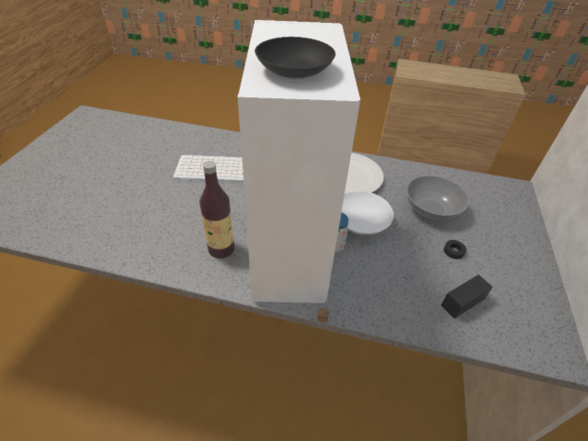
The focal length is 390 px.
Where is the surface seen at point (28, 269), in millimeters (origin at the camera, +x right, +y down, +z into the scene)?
(-1386, 256, 2018)

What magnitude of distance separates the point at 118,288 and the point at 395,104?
1.765 meters

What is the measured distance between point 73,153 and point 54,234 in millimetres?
417

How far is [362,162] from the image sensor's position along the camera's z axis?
1.431 m

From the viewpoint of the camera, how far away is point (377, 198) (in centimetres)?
124.9

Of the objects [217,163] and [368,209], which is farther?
[217,163]

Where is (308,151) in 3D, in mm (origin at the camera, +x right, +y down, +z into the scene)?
(25, -121, 674)

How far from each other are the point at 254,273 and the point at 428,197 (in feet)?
2.321

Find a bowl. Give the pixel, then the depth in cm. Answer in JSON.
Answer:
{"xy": [295, 56], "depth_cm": 70.6}

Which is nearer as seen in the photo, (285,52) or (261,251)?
(285,52)

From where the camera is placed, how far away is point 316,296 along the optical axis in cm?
98.3

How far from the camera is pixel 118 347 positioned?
173.3 cm

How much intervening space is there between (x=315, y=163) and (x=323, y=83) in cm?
13.7

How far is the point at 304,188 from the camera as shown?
0.734 meters

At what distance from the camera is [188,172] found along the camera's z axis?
134.4 centimetres

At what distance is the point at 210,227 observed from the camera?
1.011m

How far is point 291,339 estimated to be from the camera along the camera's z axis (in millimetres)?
1792

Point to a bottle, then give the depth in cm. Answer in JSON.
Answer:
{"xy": [216, 215], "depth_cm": 98.0}

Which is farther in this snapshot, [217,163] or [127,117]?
[127,117]
